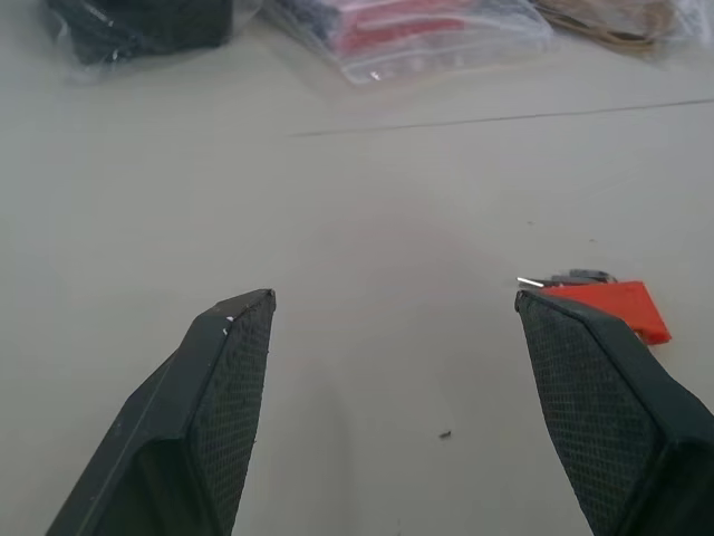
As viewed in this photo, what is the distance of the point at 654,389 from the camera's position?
62 millimetres

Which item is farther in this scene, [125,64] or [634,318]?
[125,64]

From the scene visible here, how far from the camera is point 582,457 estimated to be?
0.073 m

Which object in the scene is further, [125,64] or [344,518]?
[125,64]

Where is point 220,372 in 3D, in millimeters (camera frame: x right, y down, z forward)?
(-21, 16, 67)

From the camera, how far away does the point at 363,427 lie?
141 mm

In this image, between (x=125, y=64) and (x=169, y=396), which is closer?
(x=169, y=396)

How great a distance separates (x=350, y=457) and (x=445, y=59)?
12.14 inches

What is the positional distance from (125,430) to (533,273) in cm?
18.8

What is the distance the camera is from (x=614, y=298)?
0.583 feet

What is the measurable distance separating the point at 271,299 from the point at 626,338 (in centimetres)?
7.1

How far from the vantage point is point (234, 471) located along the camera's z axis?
0.234 ft

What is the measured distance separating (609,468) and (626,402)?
1.2 centimetres

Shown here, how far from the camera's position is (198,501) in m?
0.061

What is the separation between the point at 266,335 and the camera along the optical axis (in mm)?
95

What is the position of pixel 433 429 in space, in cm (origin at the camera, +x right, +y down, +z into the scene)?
(2.4, 5.1, 14.0)

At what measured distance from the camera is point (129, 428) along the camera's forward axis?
59mm
